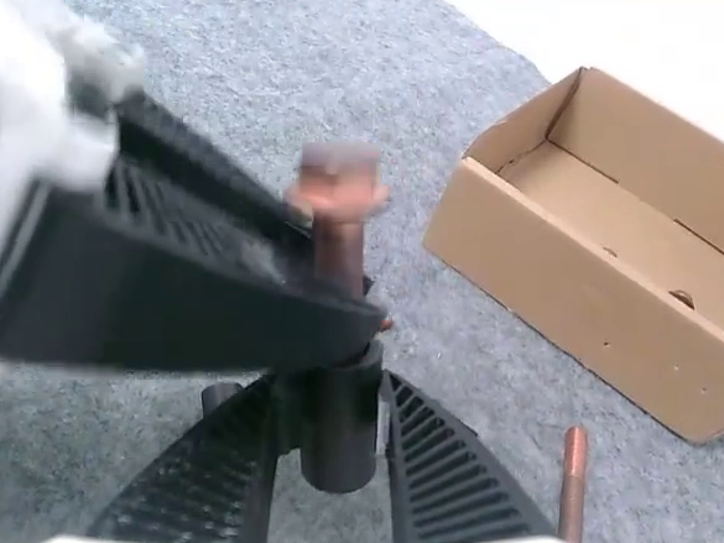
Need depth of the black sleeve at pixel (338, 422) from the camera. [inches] 5 inches
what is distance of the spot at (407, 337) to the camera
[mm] 295 millimeters
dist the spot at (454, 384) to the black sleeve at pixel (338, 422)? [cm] 17 centimeters
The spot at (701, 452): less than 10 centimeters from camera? no
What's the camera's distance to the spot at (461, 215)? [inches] 12 inches
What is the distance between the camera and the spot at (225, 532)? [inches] 3 inches
